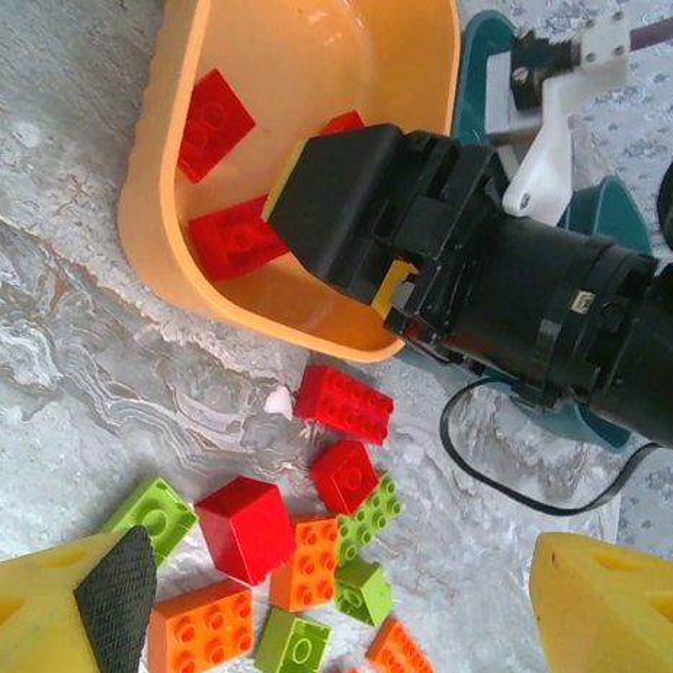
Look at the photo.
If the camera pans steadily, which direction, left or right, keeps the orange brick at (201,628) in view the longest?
left
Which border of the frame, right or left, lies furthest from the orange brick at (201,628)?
right
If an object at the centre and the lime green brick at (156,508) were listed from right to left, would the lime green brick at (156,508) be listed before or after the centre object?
after
